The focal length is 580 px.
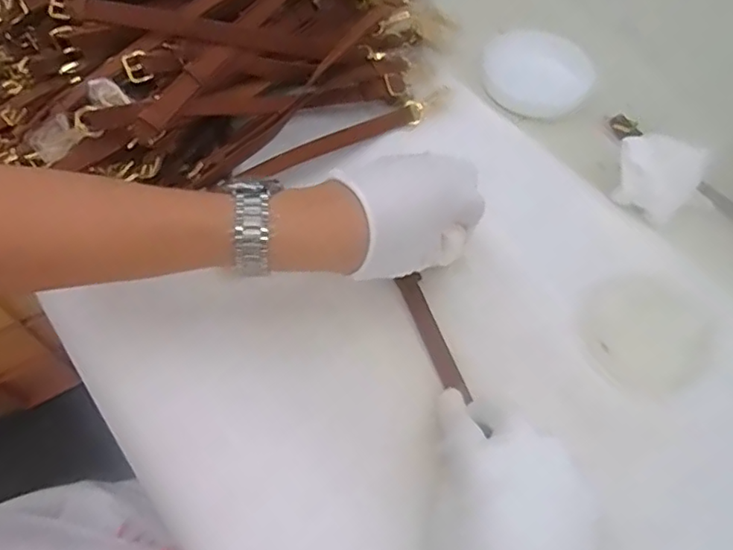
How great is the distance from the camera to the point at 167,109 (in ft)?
1.502

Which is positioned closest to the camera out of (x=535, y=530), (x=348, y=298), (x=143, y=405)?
(x=535, y=530)

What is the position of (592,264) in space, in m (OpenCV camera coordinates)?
(0.194, -0.009, 0.497)

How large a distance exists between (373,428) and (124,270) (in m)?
0.197

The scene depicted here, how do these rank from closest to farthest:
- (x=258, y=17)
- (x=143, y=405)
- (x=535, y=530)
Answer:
(x=535, y=530)
(x=143, y=405)
(x=258, y=17)

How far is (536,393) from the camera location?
44.1 centimetres

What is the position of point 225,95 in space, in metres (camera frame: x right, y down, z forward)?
(-0.120, -0.152, 0.493)

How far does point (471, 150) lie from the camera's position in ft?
1.746

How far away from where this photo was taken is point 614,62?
2.108 ft

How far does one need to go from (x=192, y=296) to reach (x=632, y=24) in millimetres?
597

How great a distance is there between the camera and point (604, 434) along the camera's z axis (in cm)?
43.8

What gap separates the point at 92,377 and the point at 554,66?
531 mm

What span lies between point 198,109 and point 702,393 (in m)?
0.456

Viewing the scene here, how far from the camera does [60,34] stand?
469 mm

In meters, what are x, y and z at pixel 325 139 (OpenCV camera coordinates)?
(-0.037, -0.124, 0.530)

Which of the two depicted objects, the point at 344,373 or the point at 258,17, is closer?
the point at 344,373

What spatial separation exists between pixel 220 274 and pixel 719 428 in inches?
15.39

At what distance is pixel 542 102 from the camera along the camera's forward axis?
59.3cm

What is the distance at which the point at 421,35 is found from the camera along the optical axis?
0.617 metres

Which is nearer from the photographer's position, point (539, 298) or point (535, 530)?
point (535, 530)

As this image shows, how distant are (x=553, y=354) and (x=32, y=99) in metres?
0.478

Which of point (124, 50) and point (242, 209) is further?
point (124, 50)

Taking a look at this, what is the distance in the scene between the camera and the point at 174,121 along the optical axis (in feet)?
1.516
